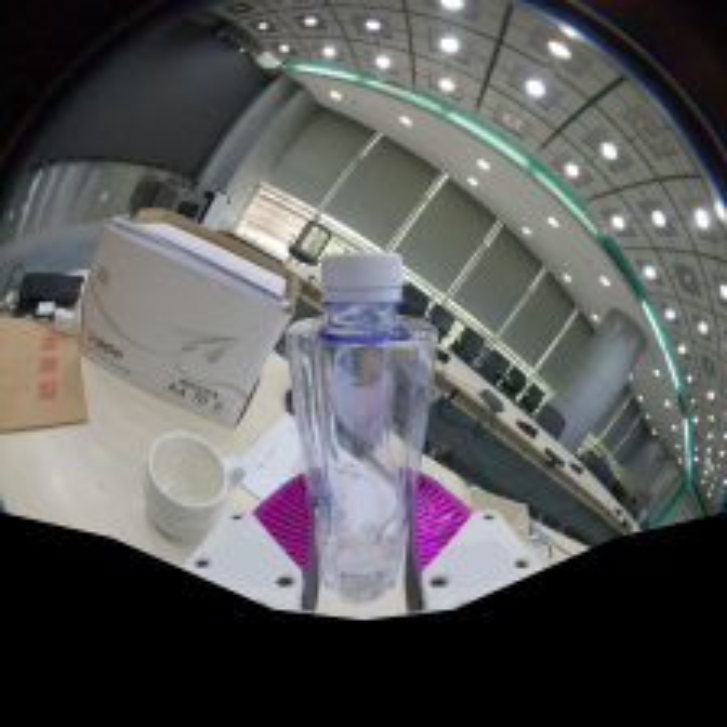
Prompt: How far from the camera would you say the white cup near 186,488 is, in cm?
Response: 24.1 cm

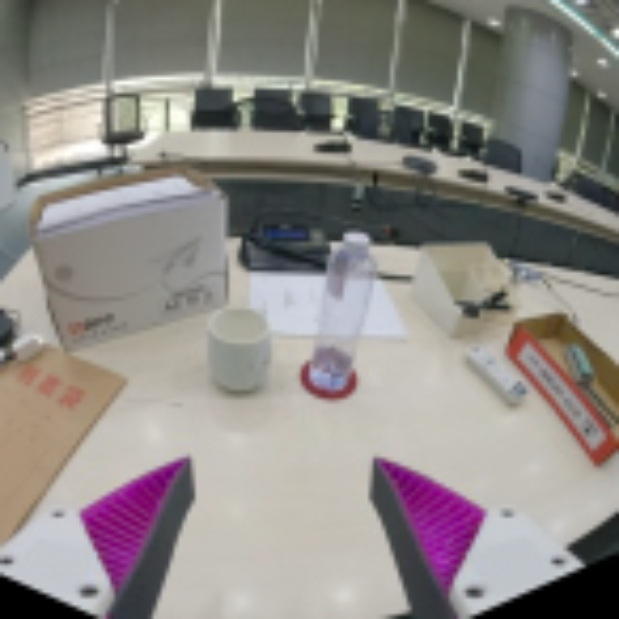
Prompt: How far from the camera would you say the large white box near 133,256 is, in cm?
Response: 51.8 cm

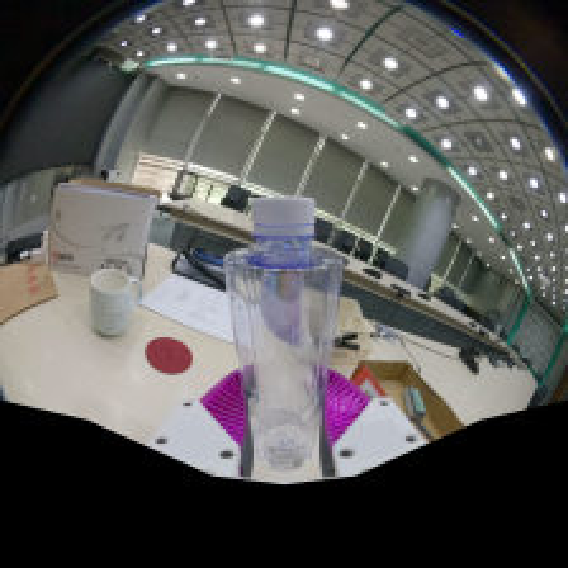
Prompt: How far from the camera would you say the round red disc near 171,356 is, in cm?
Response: 34.6 cm

